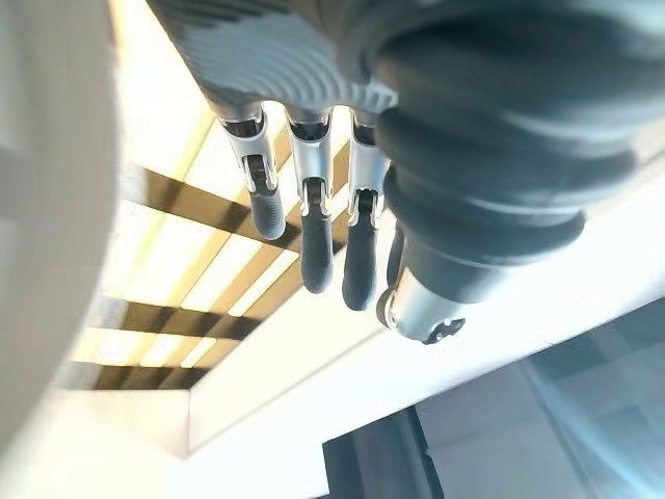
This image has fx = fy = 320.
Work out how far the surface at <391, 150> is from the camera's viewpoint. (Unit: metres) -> 0.065
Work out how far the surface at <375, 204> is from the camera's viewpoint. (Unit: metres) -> 0.151
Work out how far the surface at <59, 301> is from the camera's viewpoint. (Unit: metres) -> 0.136
